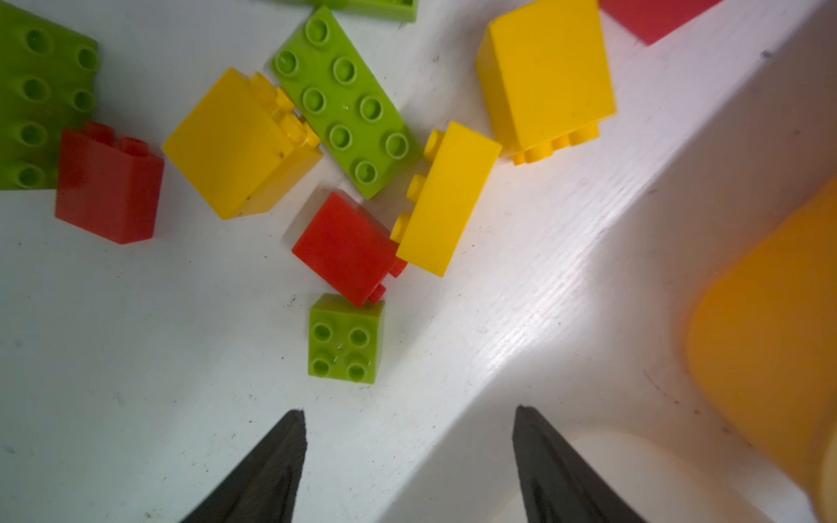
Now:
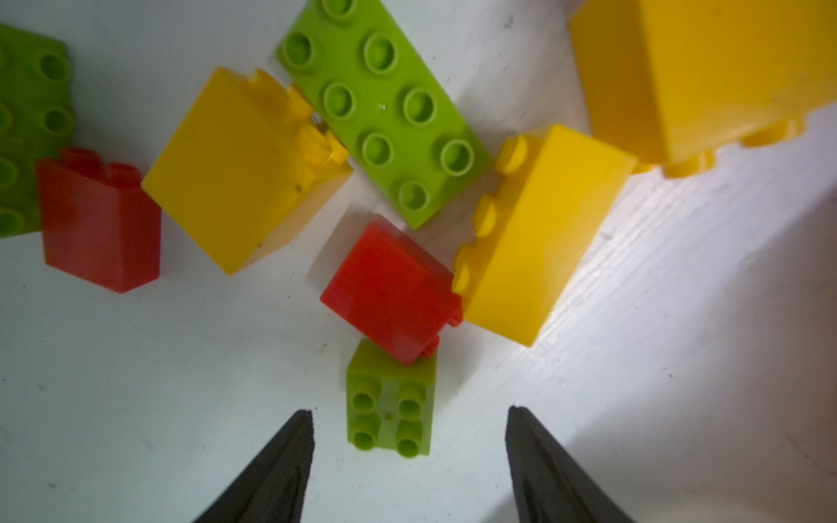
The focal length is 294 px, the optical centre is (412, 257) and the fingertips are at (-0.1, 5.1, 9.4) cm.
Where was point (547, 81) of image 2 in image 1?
[462, 100]
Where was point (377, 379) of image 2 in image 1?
[334, 316]
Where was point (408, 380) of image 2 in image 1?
[359, 317]
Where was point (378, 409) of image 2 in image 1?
[334, 340]
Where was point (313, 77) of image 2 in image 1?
[296, 82]
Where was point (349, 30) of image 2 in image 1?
[324, 53]
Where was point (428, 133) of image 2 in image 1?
[377, 128]
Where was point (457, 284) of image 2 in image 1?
[392, 231]
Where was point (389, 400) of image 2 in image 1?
[342, 332]
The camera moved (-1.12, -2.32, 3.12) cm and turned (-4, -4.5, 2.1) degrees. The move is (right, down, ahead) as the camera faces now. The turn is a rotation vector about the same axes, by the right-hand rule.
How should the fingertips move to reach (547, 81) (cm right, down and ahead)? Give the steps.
Same point in image 1: (462, 100)
Lens distortion: small
Corrected for the turn = (462, 100) rotated by (4, 4.5, -2.1) degrees = (482, 67)
Parallax in x = 482 - 547 = -65 px
Pixels from centre = 482 - 412 = 70 px
Depth = (focal length * move right - pixels from centre * move ahead) / parallax = (294 * (-1.12) - 70 * 3.12) / (-65) = (-329.28 - 218.4) / (-65) = -547.68 / (-65) = 8.4 cm
Right of the camera ~ 3.9 cm
Down from the camera ~ -4.7 cm
From the fingertips = (right, down, depth) - fingertips = (3.9, -4.7, 8.4) - (-0.1, 5.1, 9.4) = (4.0, -9.8, -1.0) cm
Between the fingers? no
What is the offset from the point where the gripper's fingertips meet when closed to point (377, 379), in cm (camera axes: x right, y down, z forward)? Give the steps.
Same point in image 1: (334, 316)
Lens distortion: small
Corrected for the turn = (334, 316) rotated by (4, 4.5, -2.1) degrees = (361, 296)
Parallax in y = 296 - 379 = -83 px
Pixels from centre = 296 - 257 = 39 px
Depth = (focal length * move down - pixels from centre * move ahead) / parallax = (294 * (-2.32) - 39 * 3.12) / (-83) = (-682.08 - 121.68) / (-83) = -803.76 / (-83) = 9.7 cm
Right of the camera ~ -1.2 cm
Down from the camera ~ 3.8 cm
From the fingertips = (right, down, depth) - fingertips = (-1.2, 3.8, 9.7) - (-0.1, 5.1, 9.4) = (-1.1, -1.3, 0.3) cm
Between the fingers? maybe
